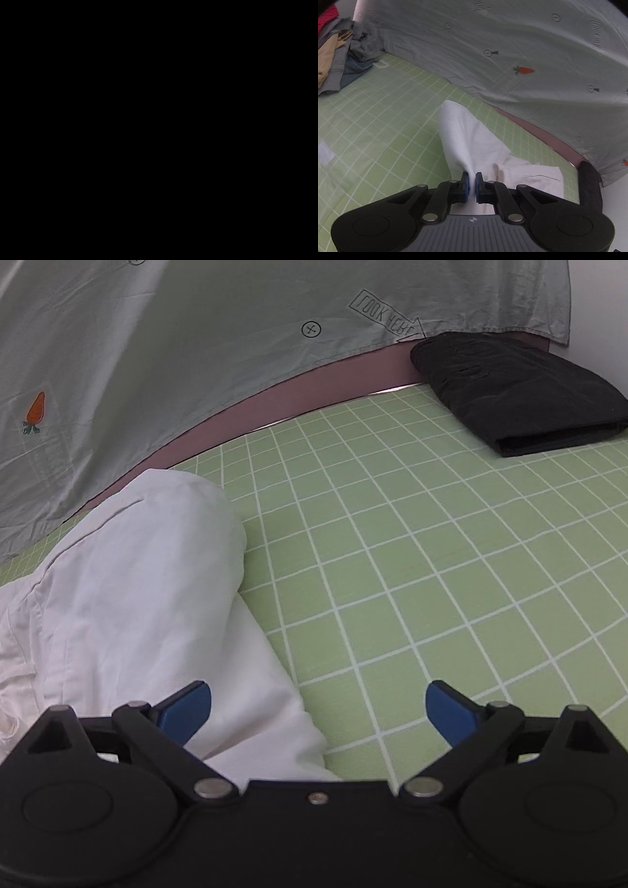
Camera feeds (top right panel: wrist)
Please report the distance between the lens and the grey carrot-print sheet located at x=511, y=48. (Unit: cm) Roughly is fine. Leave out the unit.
40
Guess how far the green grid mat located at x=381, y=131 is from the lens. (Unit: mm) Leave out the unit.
293
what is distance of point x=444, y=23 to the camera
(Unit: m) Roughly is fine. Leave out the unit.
0.39
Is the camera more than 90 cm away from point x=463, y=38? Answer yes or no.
No
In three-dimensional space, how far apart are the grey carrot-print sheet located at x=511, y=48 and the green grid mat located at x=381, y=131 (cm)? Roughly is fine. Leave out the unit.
47
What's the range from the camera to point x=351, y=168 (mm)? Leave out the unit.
213
